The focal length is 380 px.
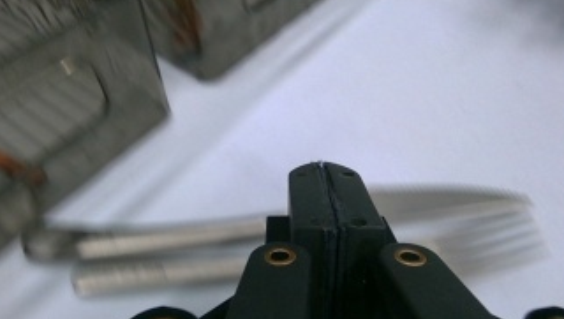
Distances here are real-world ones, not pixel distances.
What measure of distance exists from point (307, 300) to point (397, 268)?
0.018m

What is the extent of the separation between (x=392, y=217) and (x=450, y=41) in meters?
0.161

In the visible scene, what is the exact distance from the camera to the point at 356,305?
7.9 centimetres

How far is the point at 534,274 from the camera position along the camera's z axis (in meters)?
0.167

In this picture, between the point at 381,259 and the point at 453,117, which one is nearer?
the point at 381,259

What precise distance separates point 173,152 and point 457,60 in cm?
19.5

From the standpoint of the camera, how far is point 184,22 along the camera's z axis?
207 millimetres

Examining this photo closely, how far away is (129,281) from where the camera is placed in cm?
16.0

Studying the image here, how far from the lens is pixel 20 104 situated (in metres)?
0.217

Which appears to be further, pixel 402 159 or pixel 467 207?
pixel 402 159

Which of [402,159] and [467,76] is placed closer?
[402,159]

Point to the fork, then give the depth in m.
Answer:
[482,228], 0.180 m

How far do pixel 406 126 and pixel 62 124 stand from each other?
0.192 m

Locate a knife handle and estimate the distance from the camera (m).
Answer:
(164, 240), 0.171 m

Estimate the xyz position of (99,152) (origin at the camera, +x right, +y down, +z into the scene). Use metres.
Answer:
(-0.087, -0.003, 0.184)

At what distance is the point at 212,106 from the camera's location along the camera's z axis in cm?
22.5

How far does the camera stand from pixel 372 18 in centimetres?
28.5

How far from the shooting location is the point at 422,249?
7.3 centimetres

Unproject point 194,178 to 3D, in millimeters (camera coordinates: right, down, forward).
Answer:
(-44, 10, 193)
